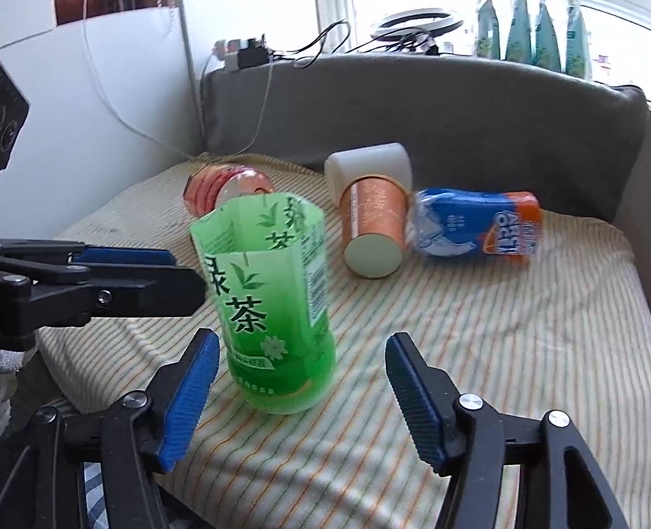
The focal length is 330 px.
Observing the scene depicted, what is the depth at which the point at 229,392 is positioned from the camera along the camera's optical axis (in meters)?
0.196

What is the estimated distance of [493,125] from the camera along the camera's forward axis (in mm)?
381

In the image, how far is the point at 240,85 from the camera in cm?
55.9

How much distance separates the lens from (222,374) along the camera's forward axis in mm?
208

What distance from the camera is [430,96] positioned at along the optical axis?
0.408m

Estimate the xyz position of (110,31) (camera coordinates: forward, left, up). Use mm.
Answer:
(414, 416, 462)

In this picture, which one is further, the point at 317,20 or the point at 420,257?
the point at 317,20

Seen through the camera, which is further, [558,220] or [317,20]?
[317,20]

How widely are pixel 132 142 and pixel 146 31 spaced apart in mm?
255

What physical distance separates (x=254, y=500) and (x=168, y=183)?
0.565 m

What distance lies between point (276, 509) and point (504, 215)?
0.932 ft

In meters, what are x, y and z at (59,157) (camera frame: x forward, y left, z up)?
(0.428, 0.487, 0.197)

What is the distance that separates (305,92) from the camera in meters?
0.495

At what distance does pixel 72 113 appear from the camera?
0.422m

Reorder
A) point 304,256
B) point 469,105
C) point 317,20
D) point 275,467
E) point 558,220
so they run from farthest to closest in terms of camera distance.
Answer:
point 317,20, point 469,105, point 558,220, point 275,467, point 304,256

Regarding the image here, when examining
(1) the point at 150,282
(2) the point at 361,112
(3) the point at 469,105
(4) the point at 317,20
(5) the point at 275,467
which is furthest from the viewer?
(4) the point at 317,20

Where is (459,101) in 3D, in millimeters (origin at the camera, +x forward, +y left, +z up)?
(389, -194, 226)

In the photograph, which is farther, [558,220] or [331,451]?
[558,220]

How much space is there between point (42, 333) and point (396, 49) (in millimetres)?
663

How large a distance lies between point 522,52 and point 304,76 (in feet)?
1.338

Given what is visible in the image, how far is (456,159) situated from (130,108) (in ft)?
2.056

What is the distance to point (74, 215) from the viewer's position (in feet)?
1.596

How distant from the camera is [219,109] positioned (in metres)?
0.614
